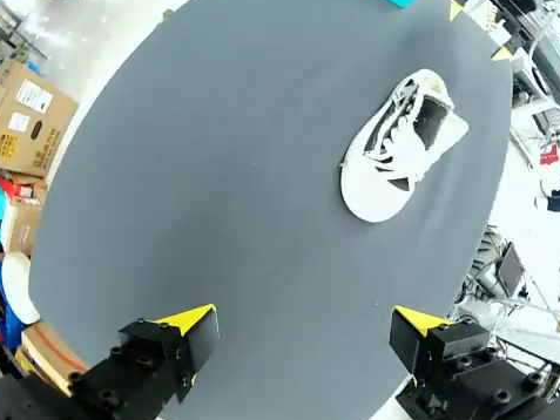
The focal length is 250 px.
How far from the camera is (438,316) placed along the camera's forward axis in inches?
12.83

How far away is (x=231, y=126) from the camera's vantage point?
12.43 inches

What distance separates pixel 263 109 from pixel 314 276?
234mm

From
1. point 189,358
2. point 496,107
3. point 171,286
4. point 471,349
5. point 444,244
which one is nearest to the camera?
point 471,349

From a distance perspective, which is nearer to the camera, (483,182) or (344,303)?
(344,303)

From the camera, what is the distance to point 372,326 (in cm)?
31.7

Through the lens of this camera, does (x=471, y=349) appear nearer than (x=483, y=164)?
Yes

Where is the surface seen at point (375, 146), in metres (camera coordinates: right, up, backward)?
(0.112, 0.078, -0.275)

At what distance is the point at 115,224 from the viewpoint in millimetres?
298

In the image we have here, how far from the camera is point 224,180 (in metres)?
0.312

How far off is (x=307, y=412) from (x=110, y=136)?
1.748 ft

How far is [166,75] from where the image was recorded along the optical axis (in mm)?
313

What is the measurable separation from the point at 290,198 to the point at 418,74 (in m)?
0.276

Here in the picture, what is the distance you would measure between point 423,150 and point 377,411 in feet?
1.446

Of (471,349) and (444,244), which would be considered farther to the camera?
(444,244)

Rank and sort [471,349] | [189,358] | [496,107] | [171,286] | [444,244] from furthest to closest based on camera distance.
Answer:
[496,107] → [444,244] → [171,286] → [189,358] → [471,349]

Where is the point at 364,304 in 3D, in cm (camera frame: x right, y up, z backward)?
(11.7, -13.3, -31.7)

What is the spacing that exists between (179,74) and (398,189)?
34.9 cm

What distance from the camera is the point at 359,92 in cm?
33.1

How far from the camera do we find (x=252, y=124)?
318mm

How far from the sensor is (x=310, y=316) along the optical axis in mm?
311

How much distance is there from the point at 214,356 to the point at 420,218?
0.364 metres

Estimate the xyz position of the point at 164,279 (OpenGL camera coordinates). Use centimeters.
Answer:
(-15.7, -9.1, -30.0)
